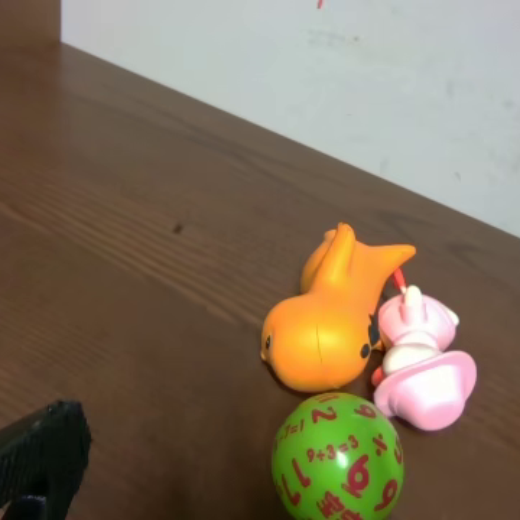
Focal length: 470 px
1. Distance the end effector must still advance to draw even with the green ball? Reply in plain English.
7.7 cm ahead.
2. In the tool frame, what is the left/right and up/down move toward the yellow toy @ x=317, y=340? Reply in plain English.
The in-plane displacement from the gripper axis to the yellow toy @ x=317, y=340 amounts to 0.8 cm to the right and 9.0 cm down.
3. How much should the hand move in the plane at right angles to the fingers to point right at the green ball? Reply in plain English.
Move 1.7 cm to the right and 10.6 cm down to align with the green ball.
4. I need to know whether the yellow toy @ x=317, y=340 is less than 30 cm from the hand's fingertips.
Yes.
